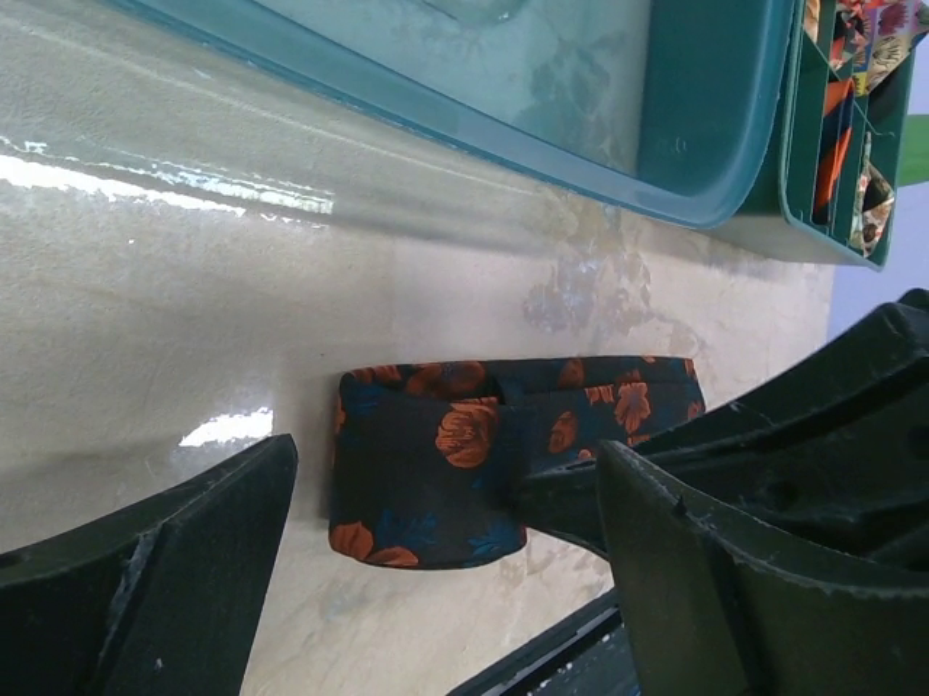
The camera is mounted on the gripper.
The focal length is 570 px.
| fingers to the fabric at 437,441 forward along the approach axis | 0.7 inches |
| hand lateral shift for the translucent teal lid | right 4.0 inches |
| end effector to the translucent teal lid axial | 9.4 inches |
